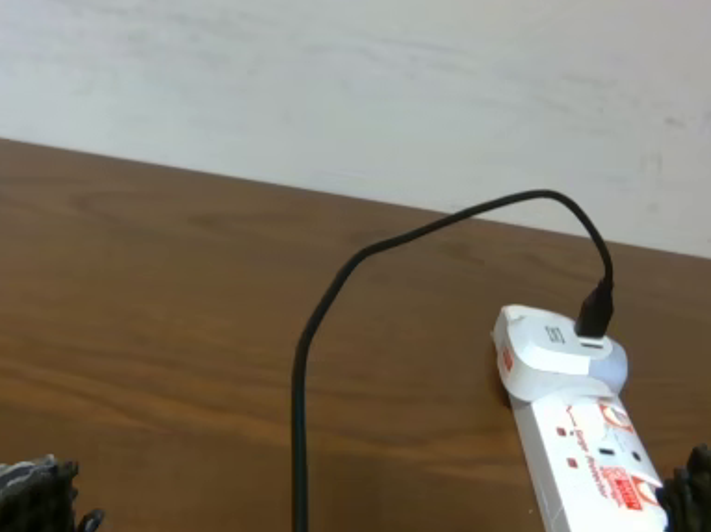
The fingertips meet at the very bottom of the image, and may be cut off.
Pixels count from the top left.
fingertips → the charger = 9.4 inches
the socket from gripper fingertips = 9.4 inches
